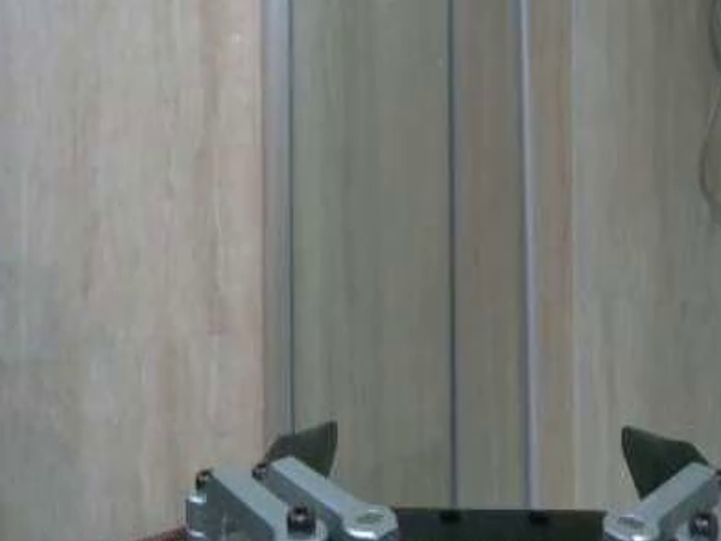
1. How far away from the viewer does the spot at pixel (102, 468) sit?
roughly 33.5 inches
2. How far off is the spot at pixel (515, 252) from whoever took this picture?
roughly 25.3 inches
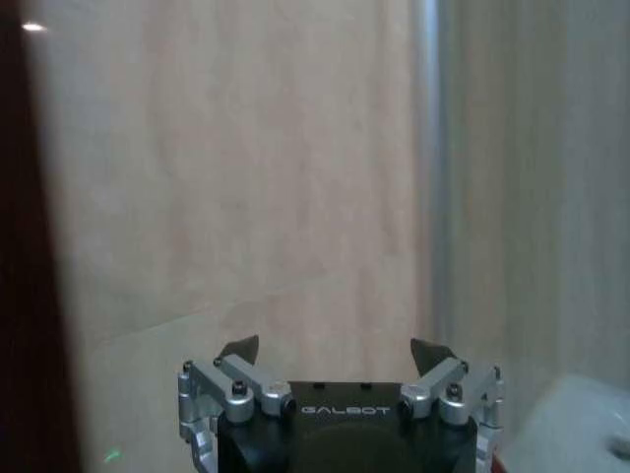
3. How far away from the viewer does the spot at pixel (538, 140) sit?
roughly 17.4 inches
4. How far off is the spot at pixel (45, 96) from whoever took this picture?
roughly 10.4 inches
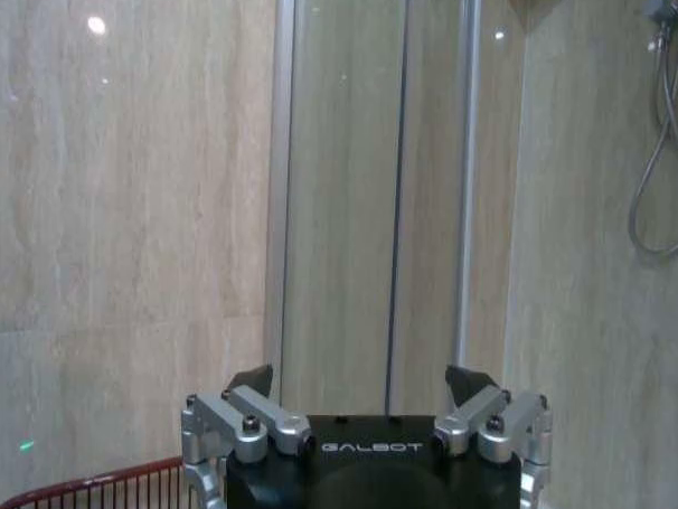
5. How far away from the viewer does the spot at pixel (247, 186) sit?
roughly 29.8 inches
6. How far off is the spot at pixel (280, 120) from whoever took this picture?
roughly 29.7 inches
